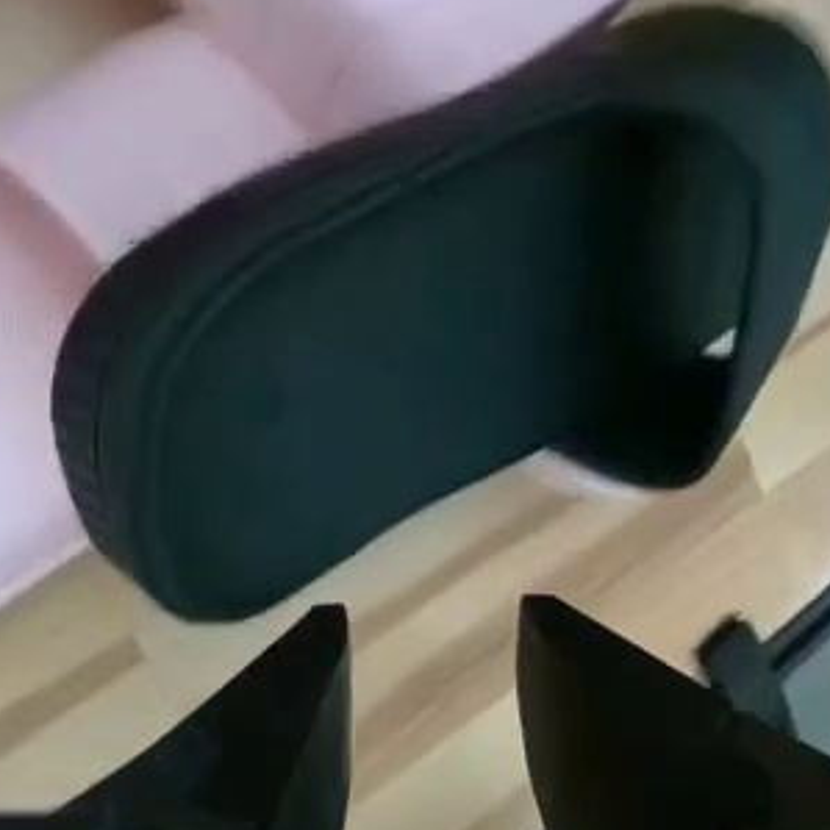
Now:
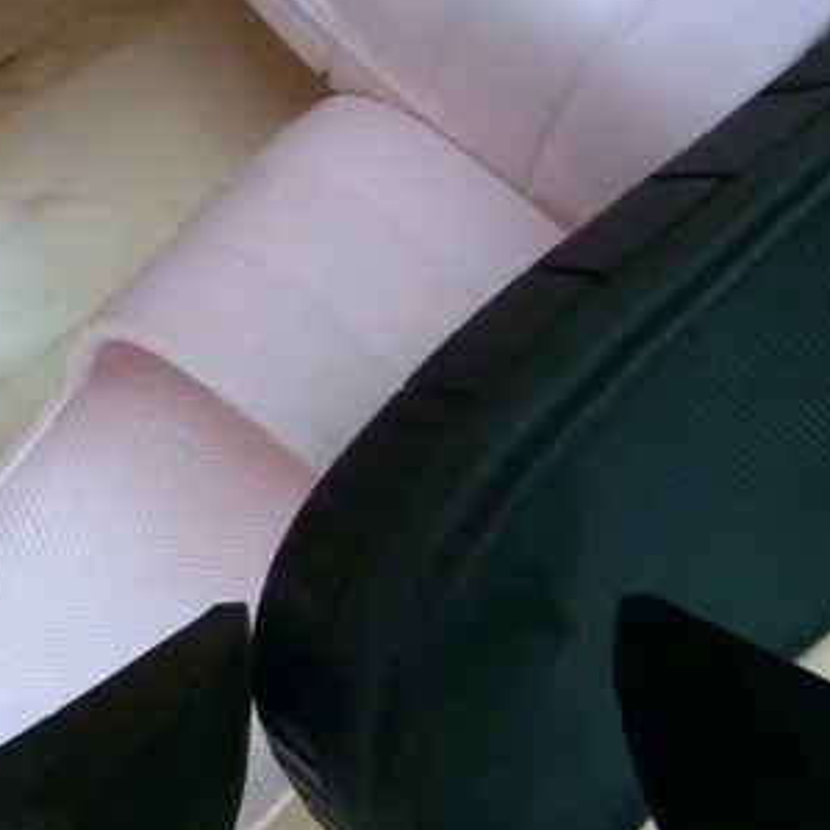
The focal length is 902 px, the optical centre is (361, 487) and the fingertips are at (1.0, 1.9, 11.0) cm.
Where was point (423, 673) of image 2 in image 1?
[175, 377]
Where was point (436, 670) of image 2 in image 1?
[184, 382]
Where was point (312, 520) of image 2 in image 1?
[96, 299]
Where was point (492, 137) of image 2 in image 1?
[288, 76]
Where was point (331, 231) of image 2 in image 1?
[155, 112]
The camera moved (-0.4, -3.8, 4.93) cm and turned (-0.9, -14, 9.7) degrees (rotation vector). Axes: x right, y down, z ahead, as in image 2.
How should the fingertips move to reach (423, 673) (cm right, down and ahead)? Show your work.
Same point in image 1: (175, 377)
Lens distortion: small
Corrected for the turn = (175, 377) rotated by (0.9, 14, -9.7) degrees = (380, 379)
Shift in y = 379 - 673 = -294 px
Pixels from centre = 379 - 487 = -108 px
Depth = (focal length * move down - pixels from centre * move ahead) / shift = (902 * (-3.8) - (-108) * 4.93) / (-294) = (-3427.6 - (-532.44)) / (-294) = -2895.16 / (-294) = 9.8 cm
Right of the camera = (x - centre x) * depth / focal length = (423 - 361) * 9.8 / 902 = 0.7 cm
Down from the camera = (y - centre y) * depth / focal length = (673 - 487) * 9.8 / 902 = 2.0 cm
From the fingertips = (right, down, depth) - fingertips = (0.7, 2.0, 9.8) - (1.0, 1.9, 11.0) = (-0.3, 0.1, -1.2) cm
Is that point where the fingertips would close? yes
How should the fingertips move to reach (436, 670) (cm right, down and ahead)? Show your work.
Same point in image 1: (184, 382)
Lens distortion: small
Corrected for the turn = (184, 382) rotated by (0.9, 14, -9.7) degrees = (389, 382)
Shift in y = 382 - 670 = -288 px
Pixels from centre = 382 - 487 = -105 px
Depth = (focal length * move down - pixels from centre * move ahead) / shift = (902 * (-3.8) - (-105) * 4.93) / (-288) = (-3427.6 - (-517.65)) / (-288) = -2909.95 / (-288) = 10.1 cm
Right of the camera = (x - centre x) * depth / focal length = (436 - 361) * 10.1 / 902 = 0.8 cm
Down from the camera = (y - centre y) * depth / focal length = (670 - 487) * 10.1 / 902 = 2.0 cm
From the fingertips = (right, down, depth) - fingertips = (0.8, 2.0, 10.1) - (1.0, 1.9, 11.0) = (-0.2, 0.1, -0.9) cm
Is that point where the fingertips would close? yes
